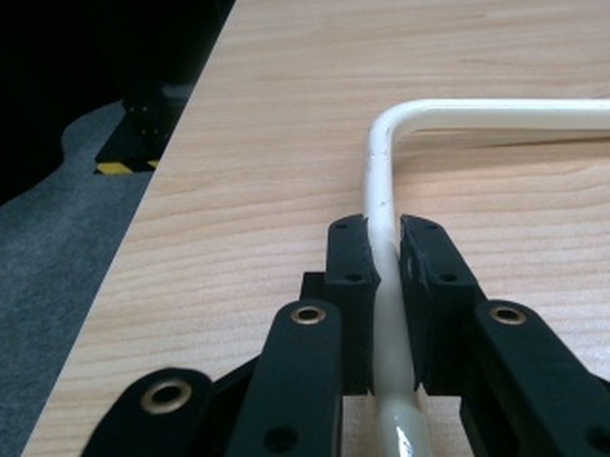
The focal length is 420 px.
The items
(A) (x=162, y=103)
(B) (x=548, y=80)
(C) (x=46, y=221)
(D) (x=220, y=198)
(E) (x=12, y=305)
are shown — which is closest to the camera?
(D) (x=220, y=198)

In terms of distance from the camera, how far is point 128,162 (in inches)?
48.85

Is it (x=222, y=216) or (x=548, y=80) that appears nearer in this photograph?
(x=222, y=216)

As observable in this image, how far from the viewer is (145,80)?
1.219 m

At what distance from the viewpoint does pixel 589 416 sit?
4.5 centimetres

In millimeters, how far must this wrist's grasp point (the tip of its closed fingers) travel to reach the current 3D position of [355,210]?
51

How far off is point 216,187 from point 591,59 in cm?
20.5

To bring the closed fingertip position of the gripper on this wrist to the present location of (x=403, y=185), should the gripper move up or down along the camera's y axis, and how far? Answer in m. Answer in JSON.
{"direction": "up", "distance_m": 0.025}

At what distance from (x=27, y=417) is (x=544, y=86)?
0.958 metres

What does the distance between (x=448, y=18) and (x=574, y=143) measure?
0.140 metres

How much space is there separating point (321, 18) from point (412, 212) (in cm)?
19.5

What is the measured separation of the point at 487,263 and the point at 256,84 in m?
0.166

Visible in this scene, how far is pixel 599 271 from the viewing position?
0.126 metres

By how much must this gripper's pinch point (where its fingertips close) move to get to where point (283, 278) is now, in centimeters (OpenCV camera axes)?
(-2.7, 1.0, 3.3)

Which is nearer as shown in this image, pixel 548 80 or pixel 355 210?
pixel 355 210

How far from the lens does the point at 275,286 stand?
144 mm

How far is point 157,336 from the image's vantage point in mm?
139

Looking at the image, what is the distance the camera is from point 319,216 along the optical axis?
0.163 metres

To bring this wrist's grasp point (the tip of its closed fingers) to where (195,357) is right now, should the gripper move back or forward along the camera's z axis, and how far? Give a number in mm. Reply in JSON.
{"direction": "forward", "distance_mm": 19}

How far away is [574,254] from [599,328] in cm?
2.8

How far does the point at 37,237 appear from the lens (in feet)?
3.647

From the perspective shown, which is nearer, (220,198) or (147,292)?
(147,292)

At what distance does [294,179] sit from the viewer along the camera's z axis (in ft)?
0.587

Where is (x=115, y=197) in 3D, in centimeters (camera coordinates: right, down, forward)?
(-51.3, -8.6, 117.4)

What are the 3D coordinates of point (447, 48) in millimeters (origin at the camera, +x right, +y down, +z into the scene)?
(83, -106, 235)

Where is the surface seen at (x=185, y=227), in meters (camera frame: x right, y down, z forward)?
(-0.047, 0.000, 0.170)

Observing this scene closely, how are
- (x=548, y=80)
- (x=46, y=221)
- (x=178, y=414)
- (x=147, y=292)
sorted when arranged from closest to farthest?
(x=178, y=414), (x=147, y=292), (x=548, y=80), (x=46, y=221)
